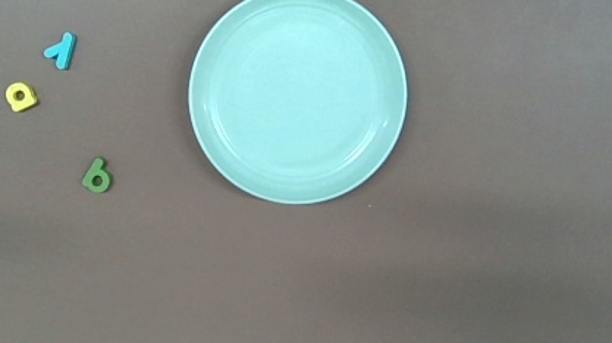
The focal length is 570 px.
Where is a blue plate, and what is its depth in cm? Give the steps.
Location: (298, 93)
Opposite edges: (190, 95), (405, 95)
Size in the image = 405 − 190 = 215 px
Real size ≈ 19.7 cm
Distance = focal length × real size ÷ size in the image = 570 × 19.7 ÷ 215 = 52.2 cm
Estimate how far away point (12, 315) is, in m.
0.595
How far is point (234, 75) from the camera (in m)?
0.532
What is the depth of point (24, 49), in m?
0.542
